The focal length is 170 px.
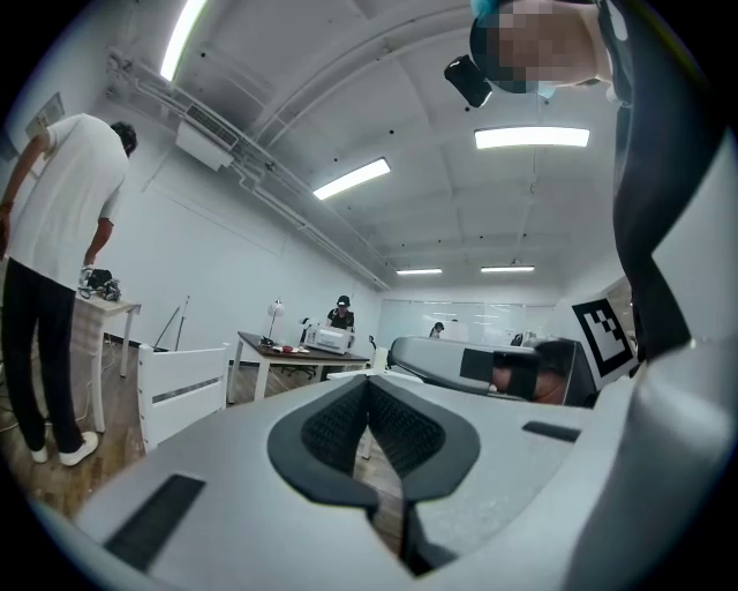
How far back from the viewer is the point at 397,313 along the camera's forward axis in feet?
18.220

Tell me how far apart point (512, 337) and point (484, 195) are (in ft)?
11.451

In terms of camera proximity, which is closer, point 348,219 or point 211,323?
point 211,323

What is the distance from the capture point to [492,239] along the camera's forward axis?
3750 millimetres

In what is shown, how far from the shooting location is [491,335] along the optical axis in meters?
3.933

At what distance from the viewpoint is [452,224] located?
11.862 ft

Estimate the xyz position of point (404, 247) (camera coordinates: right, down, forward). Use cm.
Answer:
(110.5, -129.5, 503.3)

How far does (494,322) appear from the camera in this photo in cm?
401.0

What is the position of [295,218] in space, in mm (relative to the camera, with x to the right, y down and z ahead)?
(-1303, -1327, 2933)

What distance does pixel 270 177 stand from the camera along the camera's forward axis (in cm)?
263.7

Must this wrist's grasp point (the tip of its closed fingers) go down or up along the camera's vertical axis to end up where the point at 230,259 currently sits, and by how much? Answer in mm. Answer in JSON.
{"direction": "up", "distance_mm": 577}

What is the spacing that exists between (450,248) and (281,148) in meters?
4.404

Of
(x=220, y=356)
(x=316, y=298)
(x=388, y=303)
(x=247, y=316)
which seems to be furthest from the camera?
(x=388, y=303)

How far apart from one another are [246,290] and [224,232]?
1.034 m

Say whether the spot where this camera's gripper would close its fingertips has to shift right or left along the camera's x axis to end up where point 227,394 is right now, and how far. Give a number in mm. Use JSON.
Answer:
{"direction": "left", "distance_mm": 1539}

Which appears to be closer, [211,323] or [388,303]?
[211,323]

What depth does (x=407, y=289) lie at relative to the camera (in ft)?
18.614

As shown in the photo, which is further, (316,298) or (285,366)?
(316,298)

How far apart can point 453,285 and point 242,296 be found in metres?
5.280

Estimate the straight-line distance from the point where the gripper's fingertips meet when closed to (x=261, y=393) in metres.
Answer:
1.297

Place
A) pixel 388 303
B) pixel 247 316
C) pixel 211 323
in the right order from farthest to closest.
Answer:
pixel 388 303, pixel 247 316, pixel 211 323

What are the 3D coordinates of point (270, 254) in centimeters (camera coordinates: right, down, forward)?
(-182.3, -69.2, 301.8)

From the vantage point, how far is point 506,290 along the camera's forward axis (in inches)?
161.32

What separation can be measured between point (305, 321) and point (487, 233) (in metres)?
4.677

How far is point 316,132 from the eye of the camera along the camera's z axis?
201.6cm

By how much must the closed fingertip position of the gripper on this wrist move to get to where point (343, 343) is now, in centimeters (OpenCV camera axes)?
(-25.2, 48.2, 162.0)

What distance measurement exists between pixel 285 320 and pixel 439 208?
153.29 inches
